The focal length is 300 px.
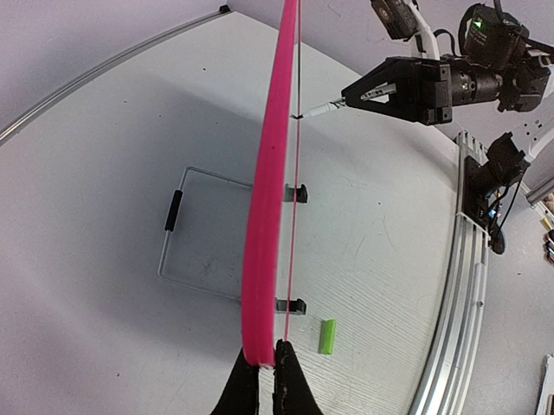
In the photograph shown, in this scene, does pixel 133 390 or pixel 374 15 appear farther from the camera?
pixel 374 15

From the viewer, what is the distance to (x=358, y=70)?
2.265 feet

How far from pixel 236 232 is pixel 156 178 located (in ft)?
0.426

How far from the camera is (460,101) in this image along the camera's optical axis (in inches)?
10.81

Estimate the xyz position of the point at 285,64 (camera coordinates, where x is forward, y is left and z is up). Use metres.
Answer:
(0.083, -0.005, 0.042)

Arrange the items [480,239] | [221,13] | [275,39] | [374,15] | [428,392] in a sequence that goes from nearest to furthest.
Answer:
[428,392] < [480,239] < [374,15] < [275,39] < [221,13]

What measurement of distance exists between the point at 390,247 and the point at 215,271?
0.847 feet

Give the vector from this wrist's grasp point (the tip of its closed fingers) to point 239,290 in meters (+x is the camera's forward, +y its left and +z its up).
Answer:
(0.233, 0.035, -0.049)

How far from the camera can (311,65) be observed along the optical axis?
620mm

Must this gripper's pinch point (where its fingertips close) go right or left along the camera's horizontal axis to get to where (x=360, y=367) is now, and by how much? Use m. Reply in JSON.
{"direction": "right", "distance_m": 0.111}

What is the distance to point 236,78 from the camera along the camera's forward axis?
20.67 inches

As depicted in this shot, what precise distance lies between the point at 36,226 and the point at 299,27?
732mm

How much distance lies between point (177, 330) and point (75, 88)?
0.440 metres

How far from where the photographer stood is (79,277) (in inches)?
10.97

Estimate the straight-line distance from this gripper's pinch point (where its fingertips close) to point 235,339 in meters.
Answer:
0.227

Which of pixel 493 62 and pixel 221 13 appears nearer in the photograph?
pixel 493 62

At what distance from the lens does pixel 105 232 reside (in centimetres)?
31.5

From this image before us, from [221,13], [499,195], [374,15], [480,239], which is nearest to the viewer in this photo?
[480,239]

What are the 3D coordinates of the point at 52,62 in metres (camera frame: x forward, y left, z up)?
(0.379, 0.381, 0.245)

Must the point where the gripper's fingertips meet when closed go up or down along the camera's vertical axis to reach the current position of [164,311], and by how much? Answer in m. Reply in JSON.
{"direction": "down", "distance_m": 0.067}

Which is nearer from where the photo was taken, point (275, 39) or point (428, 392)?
point (428, 392)

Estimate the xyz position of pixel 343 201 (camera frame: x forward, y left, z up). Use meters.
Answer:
(0.435, -0.111, 0.002)

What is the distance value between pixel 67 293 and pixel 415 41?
0.470 meters

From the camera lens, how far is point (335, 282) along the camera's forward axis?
14.27 inches

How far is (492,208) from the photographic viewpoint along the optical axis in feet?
1.691

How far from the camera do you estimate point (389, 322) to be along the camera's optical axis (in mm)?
351

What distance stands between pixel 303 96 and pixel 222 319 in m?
0.430
